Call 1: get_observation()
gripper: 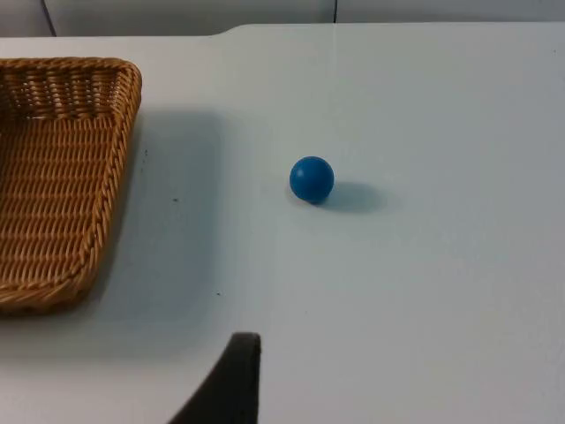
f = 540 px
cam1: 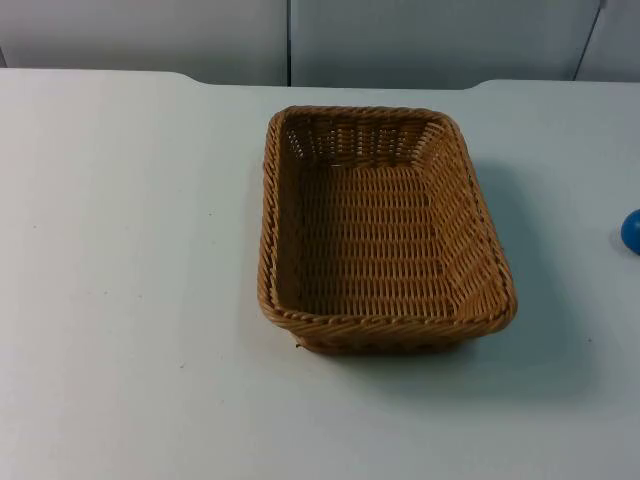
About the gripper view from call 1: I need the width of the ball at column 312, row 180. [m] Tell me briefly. The estimated width of the ball at column 312, row 180 is 0.042 m.
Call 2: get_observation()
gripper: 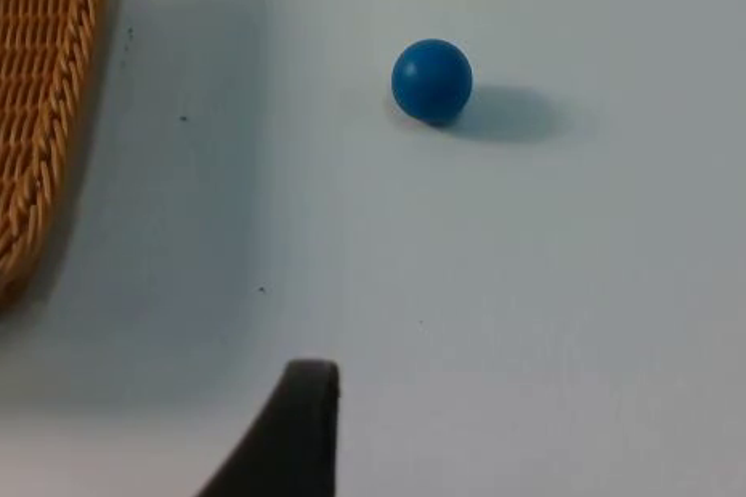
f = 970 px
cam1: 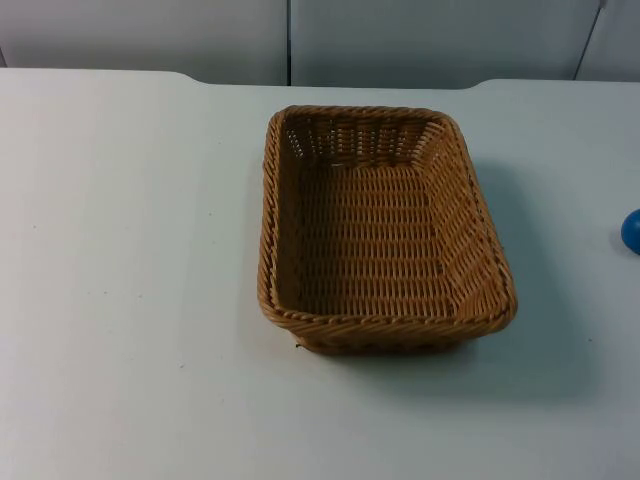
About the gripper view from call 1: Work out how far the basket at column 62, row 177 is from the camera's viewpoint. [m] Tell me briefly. The camera sees the basket at column 62, row 177 at a depth of 0.526 m.
